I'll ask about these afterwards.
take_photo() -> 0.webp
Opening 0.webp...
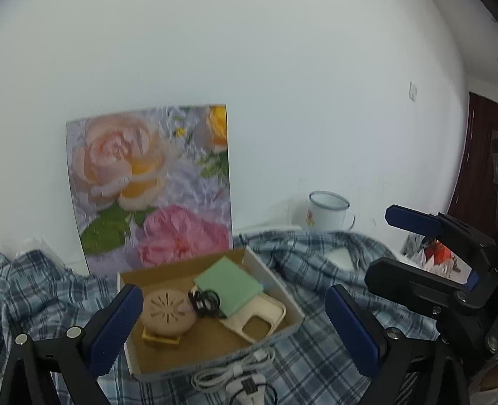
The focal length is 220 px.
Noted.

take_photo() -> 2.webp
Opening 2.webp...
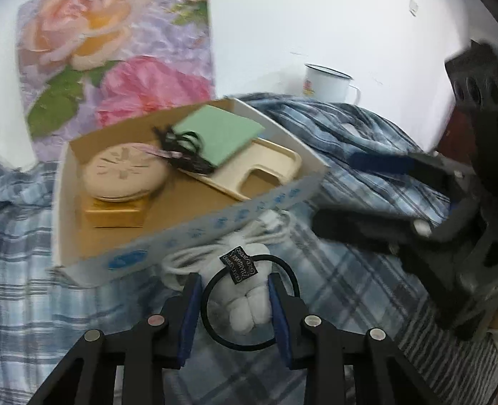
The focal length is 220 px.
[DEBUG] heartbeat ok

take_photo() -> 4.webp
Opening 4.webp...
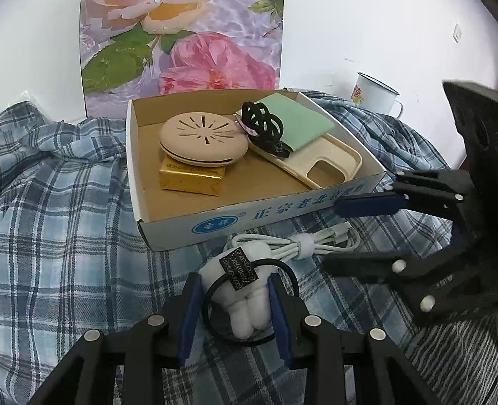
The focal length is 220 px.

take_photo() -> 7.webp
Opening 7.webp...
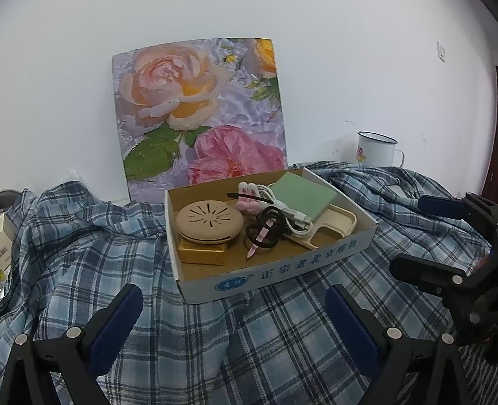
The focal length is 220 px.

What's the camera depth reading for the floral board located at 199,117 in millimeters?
About 349 mm.

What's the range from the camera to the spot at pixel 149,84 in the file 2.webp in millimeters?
About 257 mm.

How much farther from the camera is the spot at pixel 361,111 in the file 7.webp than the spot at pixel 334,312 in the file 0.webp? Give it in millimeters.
431 mm.

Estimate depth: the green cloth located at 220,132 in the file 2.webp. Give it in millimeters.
About 223 mm.

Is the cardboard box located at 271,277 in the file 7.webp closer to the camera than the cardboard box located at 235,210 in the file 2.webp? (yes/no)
No.

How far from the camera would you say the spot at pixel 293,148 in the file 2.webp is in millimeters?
About 234 mm.

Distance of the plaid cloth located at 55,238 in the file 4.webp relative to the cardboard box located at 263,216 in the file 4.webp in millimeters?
About 175 mm.

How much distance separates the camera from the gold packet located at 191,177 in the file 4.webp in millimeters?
About 171 mm.

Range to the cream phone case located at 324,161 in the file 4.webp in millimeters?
About 230 mm.

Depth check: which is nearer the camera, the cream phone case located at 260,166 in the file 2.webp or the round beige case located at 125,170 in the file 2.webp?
The round beige case.

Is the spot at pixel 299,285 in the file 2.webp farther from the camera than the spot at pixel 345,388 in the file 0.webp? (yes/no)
No.

